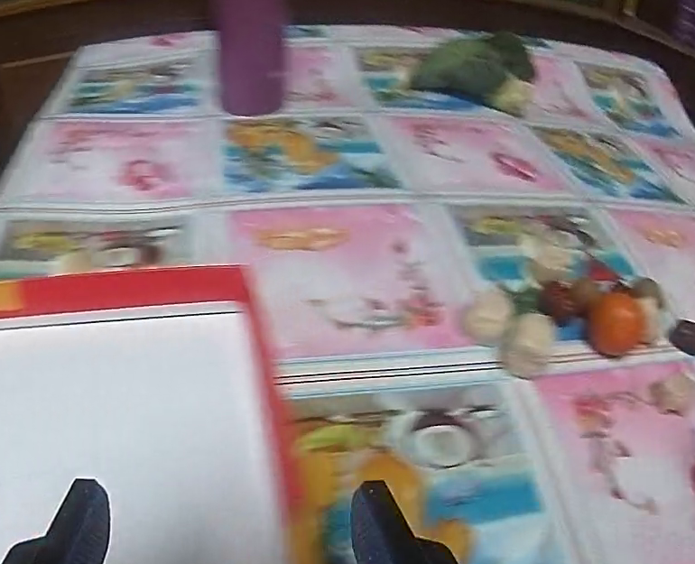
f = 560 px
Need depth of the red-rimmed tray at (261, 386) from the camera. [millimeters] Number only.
220
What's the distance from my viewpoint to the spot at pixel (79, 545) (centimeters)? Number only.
8.5
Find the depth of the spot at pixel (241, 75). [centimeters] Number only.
44.0
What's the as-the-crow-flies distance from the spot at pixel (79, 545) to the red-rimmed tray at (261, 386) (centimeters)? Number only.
13.6
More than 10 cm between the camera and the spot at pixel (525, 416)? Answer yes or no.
Yes
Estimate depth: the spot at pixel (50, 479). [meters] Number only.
0.180
